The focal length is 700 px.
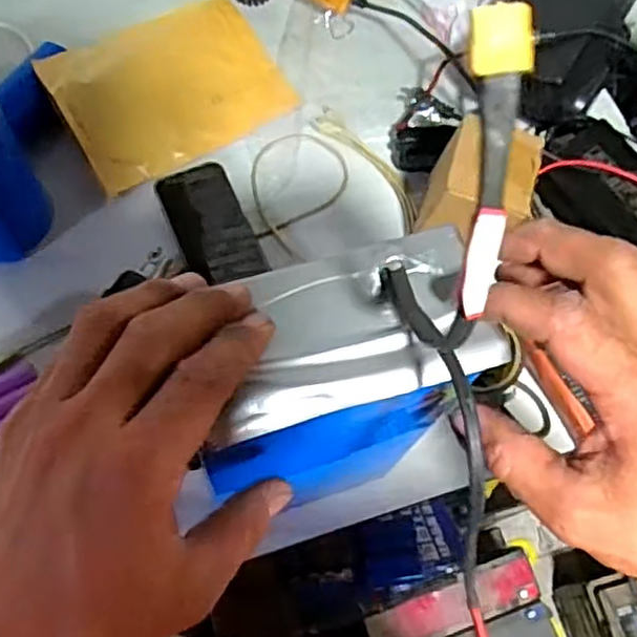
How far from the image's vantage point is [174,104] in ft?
2.609

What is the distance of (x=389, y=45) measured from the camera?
0.855m

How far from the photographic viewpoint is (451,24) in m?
0.837

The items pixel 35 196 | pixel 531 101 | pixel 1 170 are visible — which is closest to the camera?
pixel 1 170

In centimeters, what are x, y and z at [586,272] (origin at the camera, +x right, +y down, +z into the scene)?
(11.3, -1.9, 30.2)

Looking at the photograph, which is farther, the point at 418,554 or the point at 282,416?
the point at 418,554

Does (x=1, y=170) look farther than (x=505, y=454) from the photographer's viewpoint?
Yes

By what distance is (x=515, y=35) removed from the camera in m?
0.186

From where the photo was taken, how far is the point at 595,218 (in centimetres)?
74.1

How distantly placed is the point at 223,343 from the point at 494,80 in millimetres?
144

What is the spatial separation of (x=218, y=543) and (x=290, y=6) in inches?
30.35

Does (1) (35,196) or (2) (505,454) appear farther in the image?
(1) (35,196)

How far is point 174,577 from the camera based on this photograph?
9.95 inches

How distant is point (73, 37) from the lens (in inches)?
31.67

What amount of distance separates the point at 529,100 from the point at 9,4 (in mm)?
630

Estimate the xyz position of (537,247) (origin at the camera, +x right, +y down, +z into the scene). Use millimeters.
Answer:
(95, -31, 311)

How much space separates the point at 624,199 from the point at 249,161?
1.300 feet

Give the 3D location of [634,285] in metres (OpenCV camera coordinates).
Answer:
(0.129, -0.013, 0.294)

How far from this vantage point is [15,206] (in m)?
0.638

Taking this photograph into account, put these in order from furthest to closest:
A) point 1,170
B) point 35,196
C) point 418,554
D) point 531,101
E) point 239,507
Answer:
1. point 418,554
2. point 531,101
3. point 35,196
4. point 1,170
5. point 239,507

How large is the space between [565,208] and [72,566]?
0.650 m

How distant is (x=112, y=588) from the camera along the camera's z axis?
0.241 meters

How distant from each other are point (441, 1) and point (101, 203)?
454 mm
